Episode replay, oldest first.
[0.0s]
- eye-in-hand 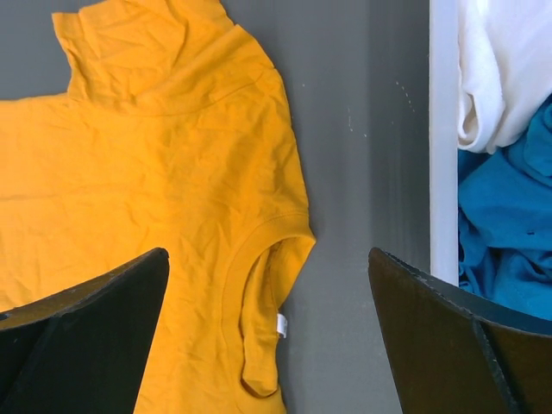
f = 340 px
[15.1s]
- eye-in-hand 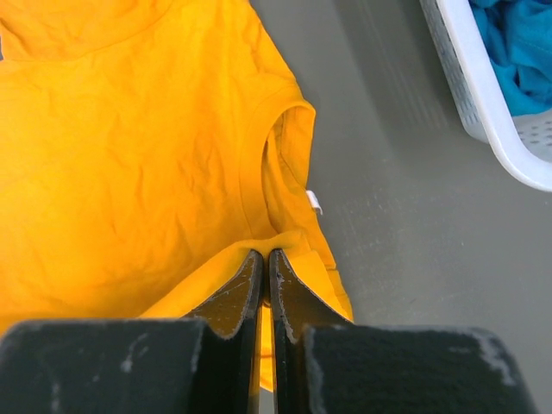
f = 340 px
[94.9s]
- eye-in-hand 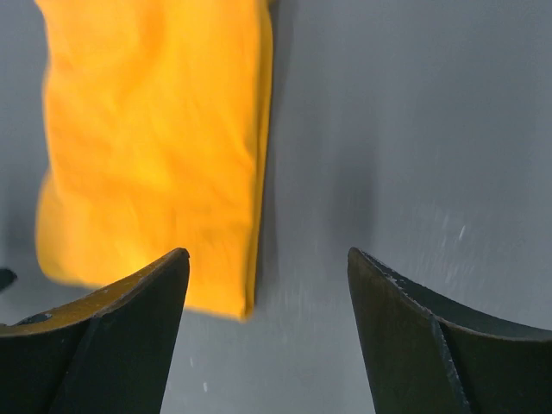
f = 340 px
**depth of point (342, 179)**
215 mm.

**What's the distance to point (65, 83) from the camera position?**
236 mm.

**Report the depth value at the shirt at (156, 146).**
222 mm.

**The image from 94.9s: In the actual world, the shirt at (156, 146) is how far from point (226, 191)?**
56 mm.

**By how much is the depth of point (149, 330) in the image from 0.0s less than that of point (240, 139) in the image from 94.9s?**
83 mm.

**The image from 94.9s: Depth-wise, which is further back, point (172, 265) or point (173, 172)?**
Point (173, 172).

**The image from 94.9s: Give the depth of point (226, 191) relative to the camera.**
215 mm.

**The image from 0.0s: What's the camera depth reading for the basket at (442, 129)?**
177 mm.

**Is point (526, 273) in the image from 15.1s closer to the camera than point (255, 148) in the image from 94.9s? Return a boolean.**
False

